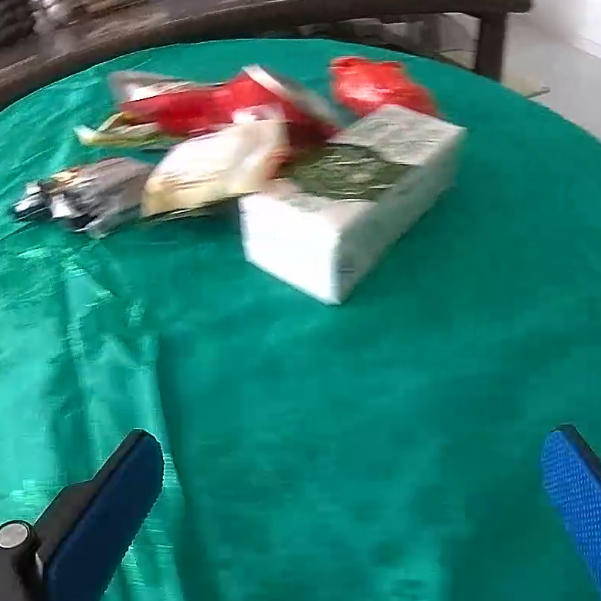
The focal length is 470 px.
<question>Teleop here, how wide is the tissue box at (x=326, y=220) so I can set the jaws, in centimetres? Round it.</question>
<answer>I'd estimate 6 centimetres.</answer>
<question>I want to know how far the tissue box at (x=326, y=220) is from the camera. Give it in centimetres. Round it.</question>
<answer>Around 18 centimetres.</answer>
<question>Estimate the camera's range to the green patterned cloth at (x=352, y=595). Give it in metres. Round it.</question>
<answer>I'd say 0.12 metres.</answer>
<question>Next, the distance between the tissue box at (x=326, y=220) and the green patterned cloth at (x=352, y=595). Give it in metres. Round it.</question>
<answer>Best guess: 0.13 metres.</answer>
